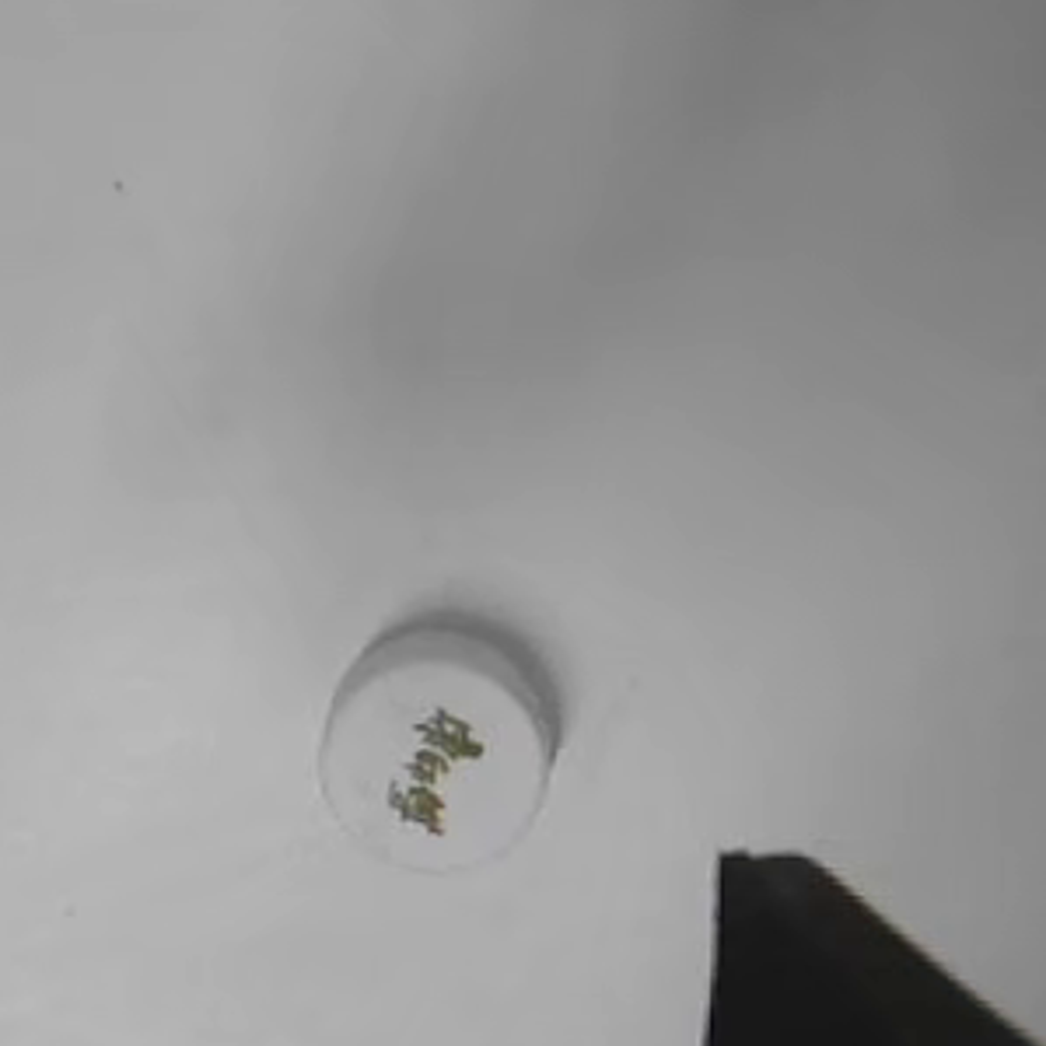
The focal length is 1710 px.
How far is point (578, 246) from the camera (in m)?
0.189
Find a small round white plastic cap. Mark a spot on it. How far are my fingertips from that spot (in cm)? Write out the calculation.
Where the fingertips would meet: pixel (324, 988), depth ≈ 12.1 cm
Small round white plastic cap: pixel (439, 736), depth ≈ 19.1 cm
Forward = object depth − fingertip depth = 19.1 − 12.1 = 7.0 cm
Right of the fingertips ≈ 1.2 cm
Down from the fingertips ≈ -1.3 cm
Distance = √(forward² + right² + down²) = √(7.0² + 1.2² + (-1.3)²) = 7.2 cm
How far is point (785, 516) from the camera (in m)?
0.191
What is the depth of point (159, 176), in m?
0.196
